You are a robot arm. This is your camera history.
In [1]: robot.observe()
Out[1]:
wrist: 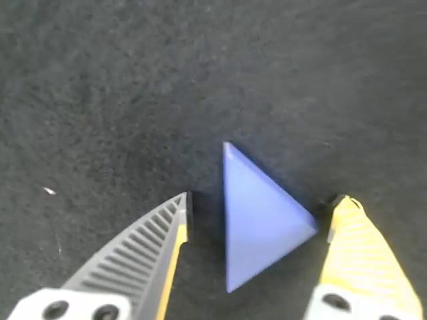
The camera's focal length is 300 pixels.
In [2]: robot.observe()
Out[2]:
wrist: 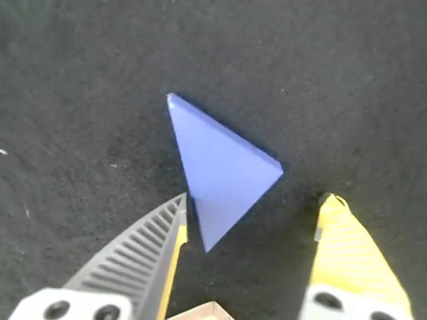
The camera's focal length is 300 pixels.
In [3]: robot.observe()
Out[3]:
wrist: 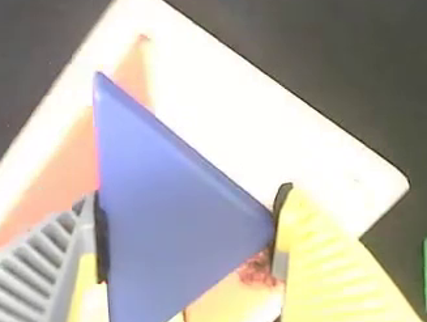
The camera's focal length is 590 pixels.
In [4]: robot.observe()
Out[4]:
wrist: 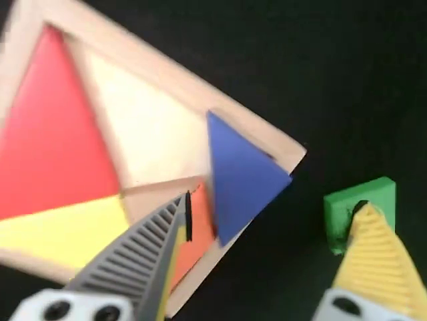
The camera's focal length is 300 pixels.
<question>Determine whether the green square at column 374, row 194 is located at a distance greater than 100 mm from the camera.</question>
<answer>yes</answer>
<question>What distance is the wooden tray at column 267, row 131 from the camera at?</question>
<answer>134 mm</answer>
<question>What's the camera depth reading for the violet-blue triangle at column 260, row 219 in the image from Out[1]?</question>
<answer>116 mm</answer>
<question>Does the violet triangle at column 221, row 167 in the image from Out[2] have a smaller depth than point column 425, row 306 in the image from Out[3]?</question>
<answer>yes</answer>
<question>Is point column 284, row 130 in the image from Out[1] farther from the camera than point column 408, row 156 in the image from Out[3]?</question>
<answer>no</answer>
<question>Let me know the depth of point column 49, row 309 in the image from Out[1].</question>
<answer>70 mm</answer>
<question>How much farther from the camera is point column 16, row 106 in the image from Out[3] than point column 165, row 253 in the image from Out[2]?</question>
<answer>91 mm</answer>
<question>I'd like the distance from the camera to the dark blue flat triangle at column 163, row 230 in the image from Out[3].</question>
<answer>125 mm</answer>
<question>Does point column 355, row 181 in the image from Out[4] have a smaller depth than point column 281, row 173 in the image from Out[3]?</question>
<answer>yes</answer>
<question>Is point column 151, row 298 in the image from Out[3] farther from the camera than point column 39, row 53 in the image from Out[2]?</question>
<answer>yes</answer>
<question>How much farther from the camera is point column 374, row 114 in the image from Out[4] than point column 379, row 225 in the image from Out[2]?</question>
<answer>26 mm</answer>
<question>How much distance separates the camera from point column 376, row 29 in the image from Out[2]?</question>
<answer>87 mm</answer>
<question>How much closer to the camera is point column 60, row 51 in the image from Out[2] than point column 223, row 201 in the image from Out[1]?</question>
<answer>22 mm</answer>
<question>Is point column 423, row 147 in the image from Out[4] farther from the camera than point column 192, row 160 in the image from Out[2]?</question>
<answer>yes</answer>
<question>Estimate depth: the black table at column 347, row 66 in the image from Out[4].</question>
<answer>134 mm</answer>
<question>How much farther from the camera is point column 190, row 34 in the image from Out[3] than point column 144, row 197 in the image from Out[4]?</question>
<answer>42 mm</answer>
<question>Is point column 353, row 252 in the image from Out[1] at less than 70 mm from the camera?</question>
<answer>no</answer>
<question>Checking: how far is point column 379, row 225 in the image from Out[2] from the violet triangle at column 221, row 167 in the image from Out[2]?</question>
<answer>68 mm</answer>
